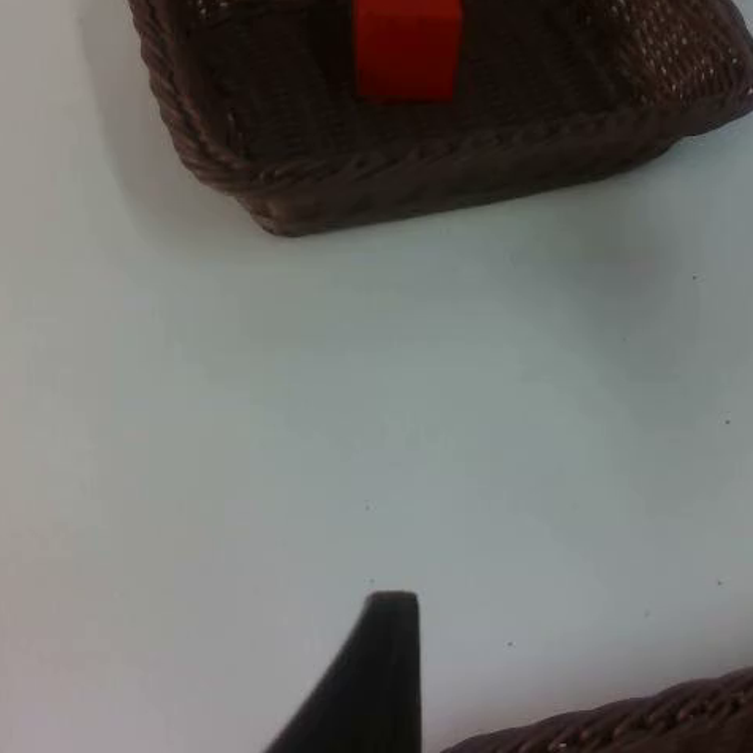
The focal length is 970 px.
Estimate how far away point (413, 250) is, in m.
0.488
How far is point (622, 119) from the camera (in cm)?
45.6
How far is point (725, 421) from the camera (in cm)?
46.3
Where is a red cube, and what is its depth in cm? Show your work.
Location: (405, 45)
Edge pixels: (353, 48), (459, 48)
Size in the image = 459 − 353 = 106 px
Physical size ≈ 5.2 cm
Depth = focal length × physical size ÷ size in the image = 970 × 5.2 ÷ 106 = 47.6 cm
